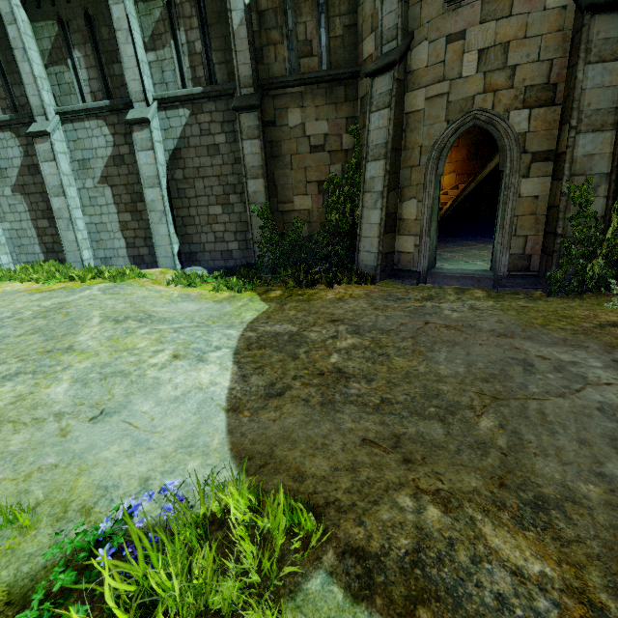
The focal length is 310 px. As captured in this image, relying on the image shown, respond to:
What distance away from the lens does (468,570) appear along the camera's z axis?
1795mm

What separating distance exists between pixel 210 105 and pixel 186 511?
37.7ft

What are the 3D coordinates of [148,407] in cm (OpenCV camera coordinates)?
(-186, 114, 357)

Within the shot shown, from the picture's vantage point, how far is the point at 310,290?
834 cm

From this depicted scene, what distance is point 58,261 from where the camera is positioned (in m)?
12.3

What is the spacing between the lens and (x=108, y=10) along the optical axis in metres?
9.54

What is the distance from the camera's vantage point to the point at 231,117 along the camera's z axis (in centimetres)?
1003

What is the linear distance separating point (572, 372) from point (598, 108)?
5.51 meters

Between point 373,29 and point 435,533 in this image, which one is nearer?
point 435,533

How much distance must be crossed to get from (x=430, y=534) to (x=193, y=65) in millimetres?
12813

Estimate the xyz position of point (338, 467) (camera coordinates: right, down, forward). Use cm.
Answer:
(26, 139, 270)

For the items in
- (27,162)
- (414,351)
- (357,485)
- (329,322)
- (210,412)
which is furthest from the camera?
(27,162)

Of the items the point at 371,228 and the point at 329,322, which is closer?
the point at 329,322

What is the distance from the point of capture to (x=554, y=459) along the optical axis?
2.75m

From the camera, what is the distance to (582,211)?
633 centimetres

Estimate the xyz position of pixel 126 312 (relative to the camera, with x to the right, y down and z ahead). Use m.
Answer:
(-3.81, 0.07, 6.44)

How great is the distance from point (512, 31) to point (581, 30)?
4.01 feet

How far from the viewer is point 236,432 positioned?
3.24 metres

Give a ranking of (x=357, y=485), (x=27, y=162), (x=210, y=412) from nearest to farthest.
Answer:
(x=357, y=485) < (x=210, y=412) < (x=27, y=162)

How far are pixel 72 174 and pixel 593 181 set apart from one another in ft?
50.4

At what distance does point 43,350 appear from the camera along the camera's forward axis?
4.83m

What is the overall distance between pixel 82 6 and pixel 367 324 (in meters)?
13.2

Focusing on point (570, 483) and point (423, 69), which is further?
point (423, 69)
